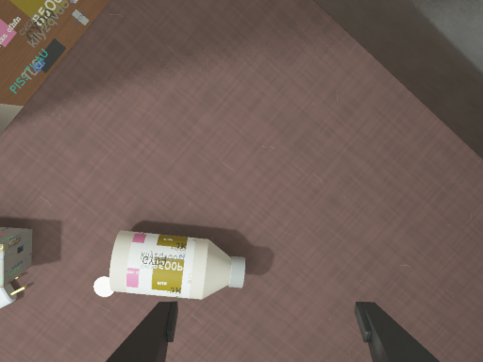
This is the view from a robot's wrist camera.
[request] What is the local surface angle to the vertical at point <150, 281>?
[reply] 74 deg
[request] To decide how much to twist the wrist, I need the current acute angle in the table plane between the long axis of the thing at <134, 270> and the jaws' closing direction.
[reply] 7 deg
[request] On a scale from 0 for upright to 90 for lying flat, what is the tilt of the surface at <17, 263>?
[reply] 0 deg
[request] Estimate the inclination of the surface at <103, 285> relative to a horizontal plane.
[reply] 0 deg
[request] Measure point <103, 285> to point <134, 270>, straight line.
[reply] 78 mm
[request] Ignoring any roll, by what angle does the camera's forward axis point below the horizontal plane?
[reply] 82 deg
